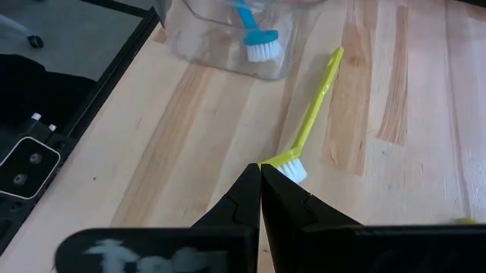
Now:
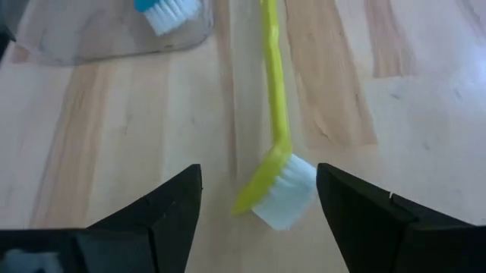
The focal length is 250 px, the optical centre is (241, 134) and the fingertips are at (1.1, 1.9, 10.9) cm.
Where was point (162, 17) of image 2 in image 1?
[257, 53]
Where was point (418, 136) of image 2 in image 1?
[387, 181]
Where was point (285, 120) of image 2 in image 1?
[304, 138]
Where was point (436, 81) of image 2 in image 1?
[412, 154]
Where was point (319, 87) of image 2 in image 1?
[339, 130]
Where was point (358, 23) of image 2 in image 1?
[380, 98]
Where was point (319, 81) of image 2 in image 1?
[341, 126]
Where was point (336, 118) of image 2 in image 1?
[342, 152]
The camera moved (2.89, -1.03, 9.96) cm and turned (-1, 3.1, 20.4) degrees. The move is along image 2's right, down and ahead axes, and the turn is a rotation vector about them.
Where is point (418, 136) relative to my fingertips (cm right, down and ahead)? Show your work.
In image 1: (387, 181)
Lens distortion: small
Without the rotation = (387, 181) rotated by (1, -3.1, -20.4) degrees = (376, 126)
Shift in x = 376 - 418 = -42 px
Pixels from centre = 376 - 241 = 135 px
Depth = (focal length × move right - pixels from centre × move ahead) / shift = (250 × 2.89 - 135 × 9.96) / (-42) = (722.5 - 1344.6) / (-42) = -622.1 / (-42) = 14.8 cm
Right of the camera = (x - centre x) × depth / focal length = (418 - 241) × 14.8 / 250 = 10.5 cm
Down from the camera = (y - centre y) × depth / focal length = (136 - 134) × 14.8 / 250 = 0.1 cm
From the fingertips = (right, down, depth) - fingertips = (10.5, 0.1, 14.8) - (1.1, 1.9, 10.9) = (9.4, -1.8, 3.9) cm
Between the fingers? no
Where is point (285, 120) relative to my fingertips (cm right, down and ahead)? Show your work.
In image 1: (304, 138)
Lens distortion: small, but the shift is too small to rely on once the turn is undone
Depth ≈ 15.6 cm
Right of the camera = (x - centre x) × depth / focal length = (285 - 241) × 15.6 / 250 = 2.7 cm
Down from the camera = (y - centre y) × depth / focal length = (120 - 134) × 15.6 / 250 = -0.9 cm
From the fingertips = (right, down, depth) - fingertips = (2.7, -0.9, 15.6) - (1.1, 1.9, 10.9) = (1.6, -2.8, 4.7) cm
Between the fingers? no
